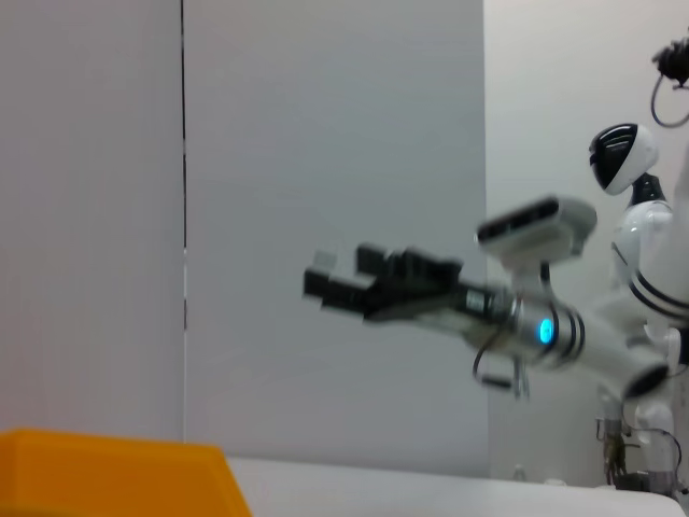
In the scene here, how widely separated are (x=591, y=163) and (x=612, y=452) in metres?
1.021

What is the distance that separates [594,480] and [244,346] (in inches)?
83.66

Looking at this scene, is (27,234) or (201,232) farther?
(201,232)

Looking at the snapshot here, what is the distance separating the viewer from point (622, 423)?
2.311m

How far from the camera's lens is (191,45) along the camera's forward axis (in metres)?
0.897

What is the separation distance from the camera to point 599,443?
2.519 m

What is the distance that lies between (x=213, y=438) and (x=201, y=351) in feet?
0.384

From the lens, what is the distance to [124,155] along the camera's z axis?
767 mm

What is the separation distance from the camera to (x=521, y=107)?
98.27 inches

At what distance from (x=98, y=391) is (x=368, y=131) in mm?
445

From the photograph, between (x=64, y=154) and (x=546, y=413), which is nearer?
(x=64, y=154)

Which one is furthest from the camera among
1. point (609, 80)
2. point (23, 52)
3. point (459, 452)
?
point (609, 80)

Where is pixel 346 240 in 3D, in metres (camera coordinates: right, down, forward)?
(0.012, -0.026, 0.842)

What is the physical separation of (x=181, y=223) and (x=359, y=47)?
1.082 ft

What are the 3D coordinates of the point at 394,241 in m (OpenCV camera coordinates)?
(0.073, -0.024, 0.828)

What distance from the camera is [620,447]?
2.302 m

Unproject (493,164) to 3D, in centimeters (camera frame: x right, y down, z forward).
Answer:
(61.2, -37.9, 256.9)

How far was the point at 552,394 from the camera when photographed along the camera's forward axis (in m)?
2.582

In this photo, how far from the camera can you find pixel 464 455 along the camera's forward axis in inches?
31.63

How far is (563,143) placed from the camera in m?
2.461

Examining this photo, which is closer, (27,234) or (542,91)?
(27,234)

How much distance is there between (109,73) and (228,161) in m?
0.193

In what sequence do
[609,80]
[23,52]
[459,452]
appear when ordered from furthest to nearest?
1. [609,80]
2. [459,452]
3. [23,52]
